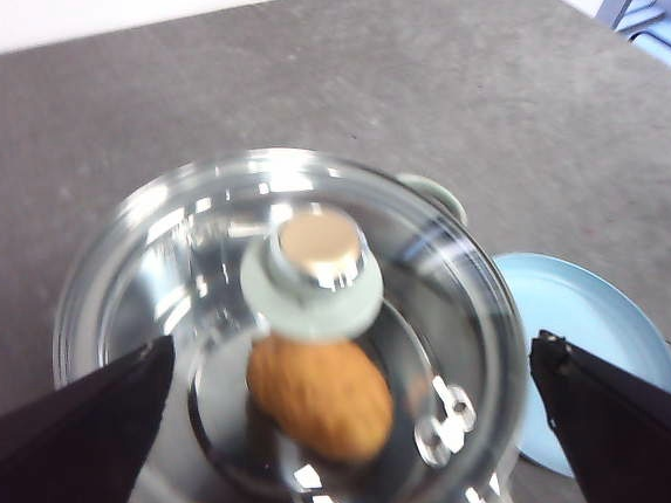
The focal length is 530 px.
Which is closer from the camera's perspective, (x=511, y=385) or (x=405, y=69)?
(x=511, y=385)

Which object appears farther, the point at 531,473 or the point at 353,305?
the point at 531,473

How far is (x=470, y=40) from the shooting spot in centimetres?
80.0

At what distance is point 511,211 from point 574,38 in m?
0.462

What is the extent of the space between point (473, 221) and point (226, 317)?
0.959ft

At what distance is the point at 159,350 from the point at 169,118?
0.510m

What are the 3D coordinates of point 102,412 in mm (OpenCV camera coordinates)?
(-43, 30, 101)

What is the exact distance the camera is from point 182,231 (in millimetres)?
331

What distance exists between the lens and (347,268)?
25.0 cm

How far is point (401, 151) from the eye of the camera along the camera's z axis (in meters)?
0.606

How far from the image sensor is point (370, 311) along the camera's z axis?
264 millimetres

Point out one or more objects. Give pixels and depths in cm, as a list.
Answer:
- orange-tan potato (321, 398): 30.0 cm
- lid knob (313, 261): 24.7 cm

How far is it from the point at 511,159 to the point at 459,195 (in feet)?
0.340

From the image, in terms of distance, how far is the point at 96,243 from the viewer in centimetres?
30.3

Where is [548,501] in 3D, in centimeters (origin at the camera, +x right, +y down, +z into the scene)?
(15.2, 17.9, 38.0)

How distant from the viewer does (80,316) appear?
27.4 cm

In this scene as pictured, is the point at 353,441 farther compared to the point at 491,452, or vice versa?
the point at 353,441

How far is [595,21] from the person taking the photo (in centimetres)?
90.5
